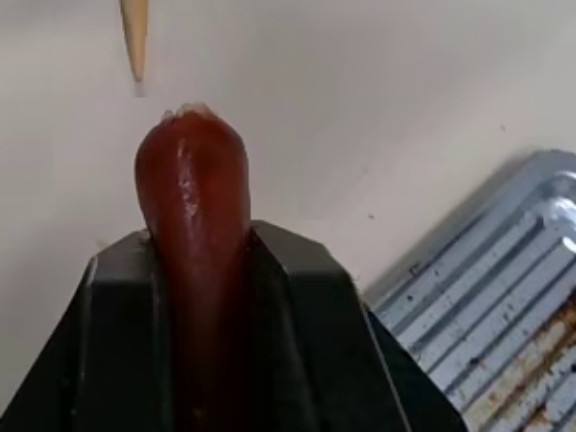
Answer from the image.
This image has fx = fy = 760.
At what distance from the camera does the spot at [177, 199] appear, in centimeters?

Depth: 8.9 centimeters.

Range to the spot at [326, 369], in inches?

2.7 inches, roughly.

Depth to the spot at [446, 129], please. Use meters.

Roughly 0.220 meters.

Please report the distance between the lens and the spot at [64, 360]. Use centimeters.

Somewhere near 7.0 centimeters.

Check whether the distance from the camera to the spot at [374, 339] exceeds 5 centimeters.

Yes

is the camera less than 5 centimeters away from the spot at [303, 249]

No

